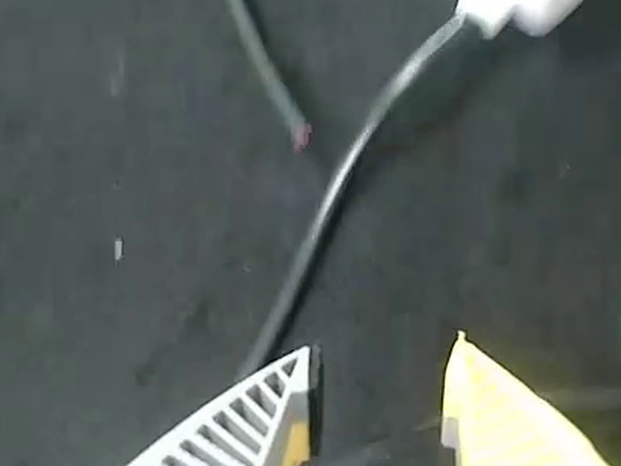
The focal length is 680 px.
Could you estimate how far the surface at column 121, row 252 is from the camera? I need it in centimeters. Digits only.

18.2

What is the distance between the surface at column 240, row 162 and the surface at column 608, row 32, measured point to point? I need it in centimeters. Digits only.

9.2

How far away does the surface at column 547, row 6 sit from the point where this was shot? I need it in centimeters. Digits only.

14.8

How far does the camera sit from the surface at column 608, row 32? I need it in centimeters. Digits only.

15.3

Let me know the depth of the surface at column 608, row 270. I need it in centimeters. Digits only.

14.1

